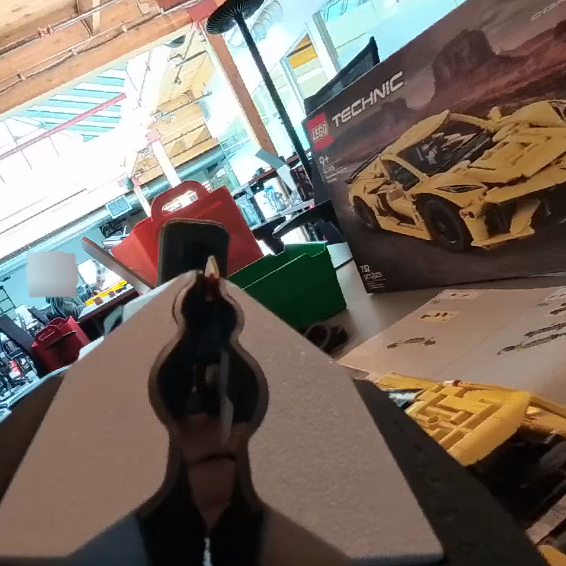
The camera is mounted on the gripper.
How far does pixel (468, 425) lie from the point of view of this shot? 9.0 inches
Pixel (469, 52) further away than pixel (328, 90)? no
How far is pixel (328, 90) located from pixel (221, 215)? 20.9 inches
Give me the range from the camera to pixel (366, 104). 23.5 inches
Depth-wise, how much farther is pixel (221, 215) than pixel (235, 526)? 41.8 inches
